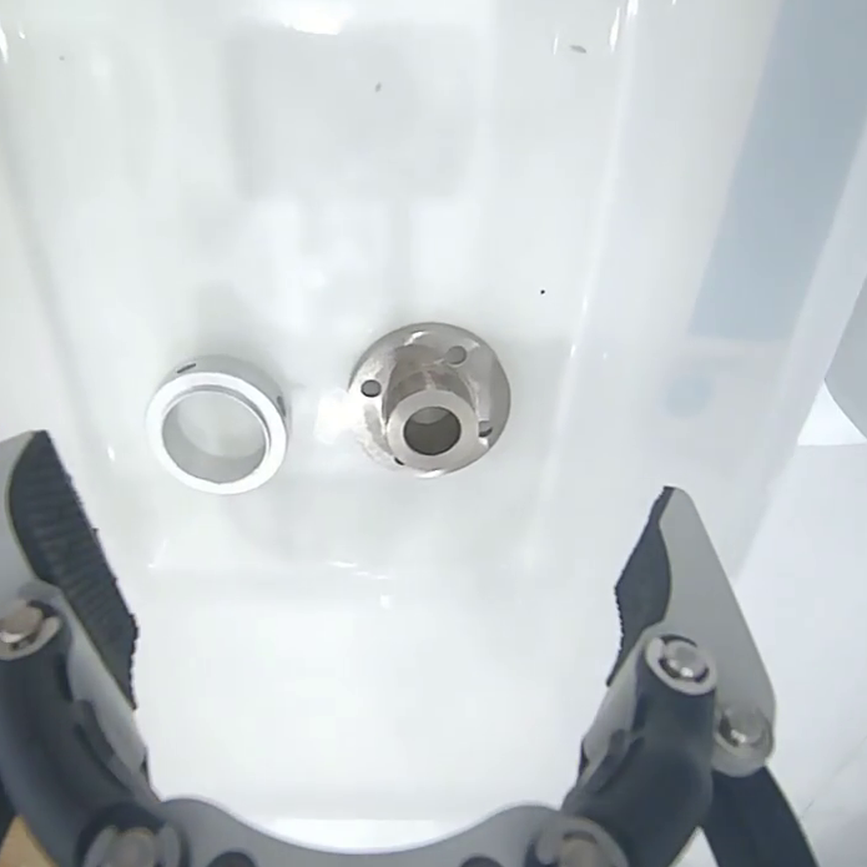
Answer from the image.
Q1. Set the gripper width for the metal flanged bushing located at x=428, y=391: how wide is it (centimeters)?
A1. 5.2

Q2. Give me the range from the camera to the metal flanged bushing located at x=428, y=391. Use centimeters.
A2. 18.4

